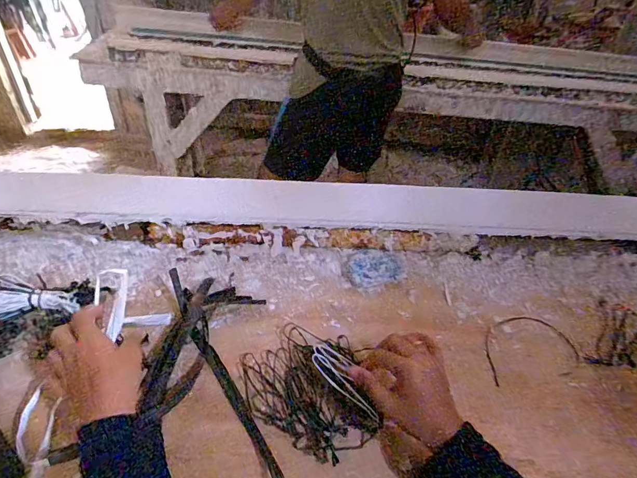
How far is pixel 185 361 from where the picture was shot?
0.49 meters

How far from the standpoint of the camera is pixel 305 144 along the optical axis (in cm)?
138.2

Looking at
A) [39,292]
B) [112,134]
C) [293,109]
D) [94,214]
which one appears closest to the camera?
[39,292]

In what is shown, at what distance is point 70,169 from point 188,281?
6.587ft

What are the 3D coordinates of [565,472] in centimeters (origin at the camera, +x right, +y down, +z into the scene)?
(27.0, 25.7, 45.4)

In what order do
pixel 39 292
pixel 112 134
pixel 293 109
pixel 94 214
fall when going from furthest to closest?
pixel 112 134
pixel 293 109
pixel 94 214
pixel 39 292

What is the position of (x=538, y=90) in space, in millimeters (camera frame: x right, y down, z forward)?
(793, -536, 1493)

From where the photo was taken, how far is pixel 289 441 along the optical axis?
436 millimetres

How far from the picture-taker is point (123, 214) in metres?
0.61

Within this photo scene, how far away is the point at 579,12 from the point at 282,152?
1.33m

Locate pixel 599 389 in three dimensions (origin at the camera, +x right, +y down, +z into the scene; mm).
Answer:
(361, 193, 534)

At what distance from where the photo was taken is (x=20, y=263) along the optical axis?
585 mm

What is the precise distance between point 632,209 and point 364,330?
732mm

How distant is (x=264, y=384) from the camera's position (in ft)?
1.58

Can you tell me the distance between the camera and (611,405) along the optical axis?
0.52m

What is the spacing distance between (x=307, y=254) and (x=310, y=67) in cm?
79.1

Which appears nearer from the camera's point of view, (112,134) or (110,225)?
(110,225)

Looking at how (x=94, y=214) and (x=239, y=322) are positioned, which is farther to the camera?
(x=94, y=214)

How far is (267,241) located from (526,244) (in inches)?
17.80

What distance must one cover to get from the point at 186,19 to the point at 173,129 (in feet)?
1.22

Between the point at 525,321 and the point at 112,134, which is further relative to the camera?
the point at 112,134

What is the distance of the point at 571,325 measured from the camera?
2.029ft

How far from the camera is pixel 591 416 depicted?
0.51 metres
